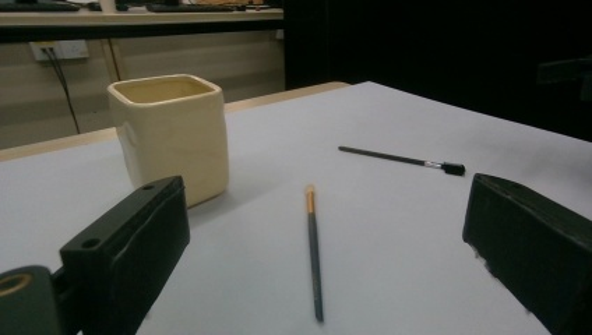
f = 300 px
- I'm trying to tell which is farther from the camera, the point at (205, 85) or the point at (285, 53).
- The point at (285, 53).
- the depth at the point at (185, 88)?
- 0.310 m.
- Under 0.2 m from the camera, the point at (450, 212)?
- No.
